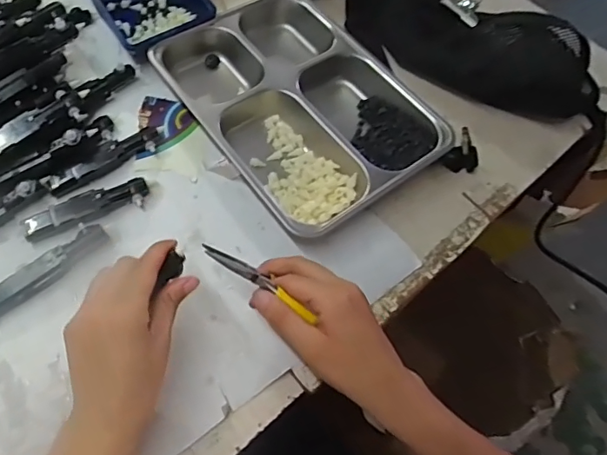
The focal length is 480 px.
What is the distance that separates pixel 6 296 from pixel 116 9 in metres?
0.361

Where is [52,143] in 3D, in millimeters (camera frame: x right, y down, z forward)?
(-236, -78, 415)

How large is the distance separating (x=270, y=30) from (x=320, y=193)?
0.240 m

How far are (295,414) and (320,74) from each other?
35.8 centimetres

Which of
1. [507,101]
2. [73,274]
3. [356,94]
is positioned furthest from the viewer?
[507,101]

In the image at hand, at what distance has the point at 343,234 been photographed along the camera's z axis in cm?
47.8

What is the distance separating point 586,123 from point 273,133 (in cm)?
35.1

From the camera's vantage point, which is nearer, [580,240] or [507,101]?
[507,101]

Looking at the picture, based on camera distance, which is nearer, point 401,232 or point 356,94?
point 401,232

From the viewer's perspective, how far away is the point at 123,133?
0.470 metres

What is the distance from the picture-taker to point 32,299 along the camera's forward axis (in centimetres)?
39.0

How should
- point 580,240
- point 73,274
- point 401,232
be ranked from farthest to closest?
point 580,240 > point 401,232 > point 73,274

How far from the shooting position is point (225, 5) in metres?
0.573

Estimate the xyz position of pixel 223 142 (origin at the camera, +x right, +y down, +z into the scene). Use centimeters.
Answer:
(-7.9, -8.4, 45.8)

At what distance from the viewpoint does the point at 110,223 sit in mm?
430

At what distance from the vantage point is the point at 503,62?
1.938 ft

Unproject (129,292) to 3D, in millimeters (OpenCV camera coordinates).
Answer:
(-119, 44, 319)

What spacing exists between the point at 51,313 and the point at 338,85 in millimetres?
388

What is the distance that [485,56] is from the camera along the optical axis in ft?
1.965

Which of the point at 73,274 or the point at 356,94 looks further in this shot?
the point at 356,94

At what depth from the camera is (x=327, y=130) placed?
490 millimetres

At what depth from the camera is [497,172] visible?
548mm

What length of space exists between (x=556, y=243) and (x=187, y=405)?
1.203 meters
